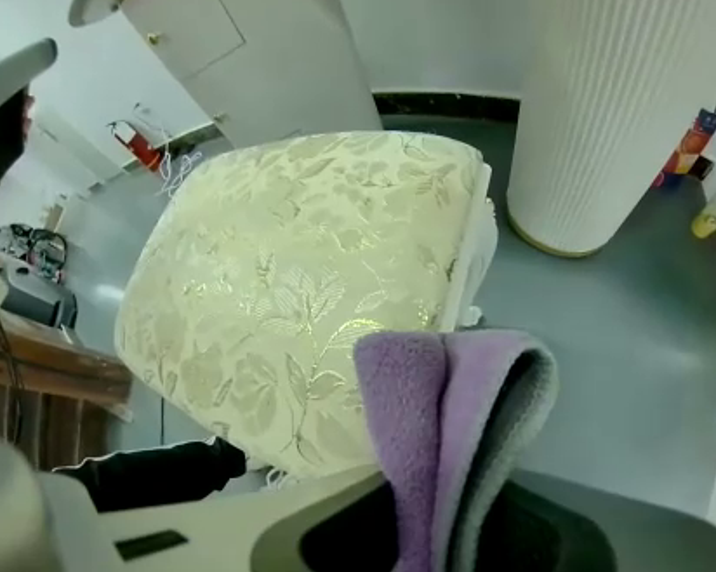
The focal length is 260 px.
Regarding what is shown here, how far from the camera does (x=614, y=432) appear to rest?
29.9cm

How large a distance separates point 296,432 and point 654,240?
0.88m

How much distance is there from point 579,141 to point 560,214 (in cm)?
16.7

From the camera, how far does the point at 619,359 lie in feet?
1.17

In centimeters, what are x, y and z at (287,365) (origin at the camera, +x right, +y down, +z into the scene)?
(-4.0, 4.3, 14.4)

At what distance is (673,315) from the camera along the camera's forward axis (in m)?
0.33

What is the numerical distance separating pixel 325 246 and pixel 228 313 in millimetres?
77

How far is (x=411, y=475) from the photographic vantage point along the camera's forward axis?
0.232 feet

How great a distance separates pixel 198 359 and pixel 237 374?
3.9cm

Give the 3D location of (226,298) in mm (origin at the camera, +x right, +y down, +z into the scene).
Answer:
(-88, 6, 178)

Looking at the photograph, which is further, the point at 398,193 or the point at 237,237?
the point at 237,237

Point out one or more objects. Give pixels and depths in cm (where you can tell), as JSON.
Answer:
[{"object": "white ribbed column", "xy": [638, 53]}, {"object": "cloth", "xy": [440, 454], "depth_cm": 7.0}]

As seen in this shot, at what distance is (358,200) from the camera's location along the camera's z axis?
0.17 meters

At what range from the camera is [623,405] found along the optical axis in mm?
313

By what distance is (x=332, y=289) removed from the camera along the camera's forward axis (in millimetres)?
149

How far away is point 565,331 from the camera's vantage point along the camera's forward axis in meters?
0.43

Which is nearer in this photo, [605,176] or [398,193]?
[398,193]

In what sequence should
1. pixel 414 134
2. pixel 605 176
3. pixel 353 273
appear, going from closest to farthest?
pixel 353 273 → pixel 414 134 → pixel 605 176
